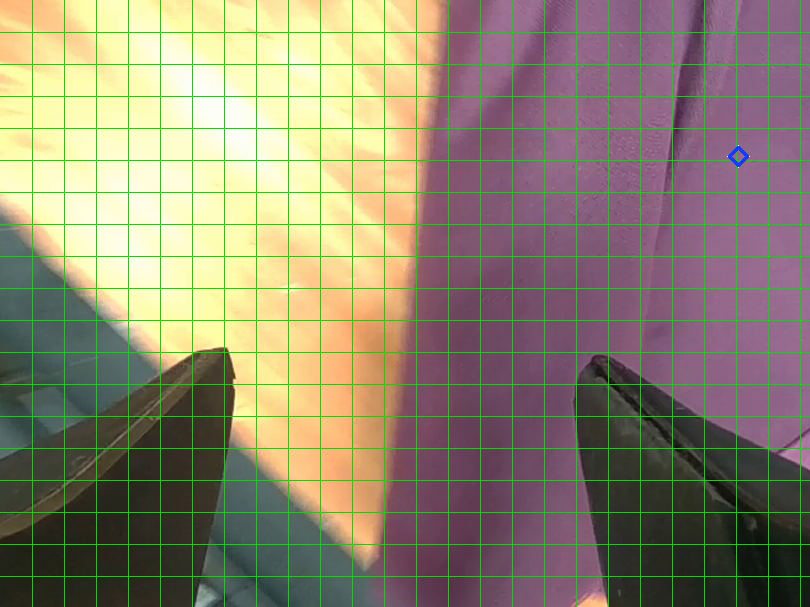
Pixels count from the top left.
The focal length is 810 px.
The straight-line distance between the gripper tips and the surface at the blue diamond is 116 mm.
